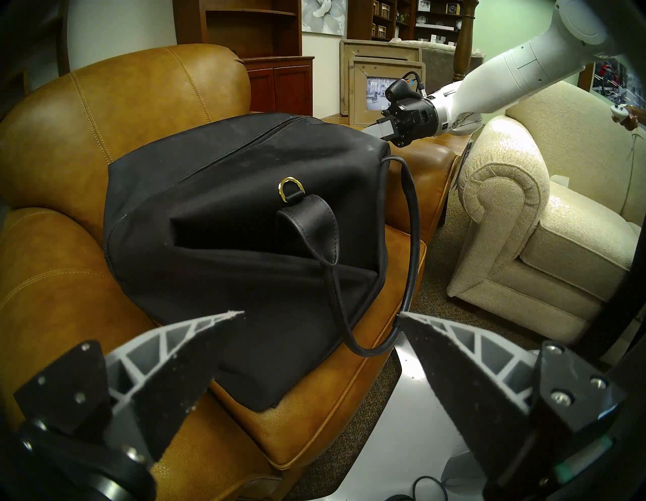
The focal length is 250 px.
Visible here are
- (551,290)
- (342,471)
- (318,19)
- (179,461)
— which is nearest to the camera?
(179,461)

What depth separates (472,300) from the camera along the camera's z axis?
0.92 m

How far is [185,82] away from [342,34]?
2.78 metres

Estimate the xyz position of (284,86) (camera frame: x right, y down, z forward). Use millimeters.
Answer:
(-259, -1153, 1636)

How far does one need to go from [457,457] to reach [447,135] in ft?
3.52

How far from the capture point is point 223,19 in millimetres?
1321

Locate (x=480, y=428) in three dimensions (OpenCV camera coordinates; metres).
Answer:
(0.044, 0.050, 0.057)

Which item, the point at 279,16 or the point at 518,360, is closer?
the point at 518,360

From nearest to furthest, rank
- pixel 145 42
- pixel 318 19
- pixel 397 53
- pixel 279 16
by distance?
pixel 397 53 < pixel 145 42 < pixel 279 16 < pixel 318 19

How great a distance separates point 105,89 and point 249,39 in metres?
1.62

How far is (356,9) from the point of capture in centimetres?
230.1

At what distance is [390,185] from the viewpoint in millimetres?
582

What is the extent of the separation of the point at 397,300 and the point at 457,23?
450.8 cm

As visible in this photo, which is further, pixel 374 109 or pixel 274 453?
pixel 374 109

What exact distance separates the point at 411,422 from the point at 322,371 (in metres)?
0.48

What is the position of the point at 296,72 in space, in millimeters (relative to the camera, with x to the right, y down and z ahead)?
(-181, -1288, 1665)

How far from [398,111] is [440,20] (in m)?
4.36

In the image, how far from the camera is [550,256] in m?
0.65

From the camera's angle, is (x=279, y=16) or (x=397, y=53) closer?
(x=397, y=53)

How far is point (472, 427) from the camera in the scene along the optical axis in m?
0.06

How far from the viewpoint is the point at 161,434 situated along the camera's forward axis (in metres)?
0.06

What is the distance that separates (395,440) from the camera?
23.38 inches

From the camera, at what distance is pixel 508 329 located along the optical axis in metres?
0.88
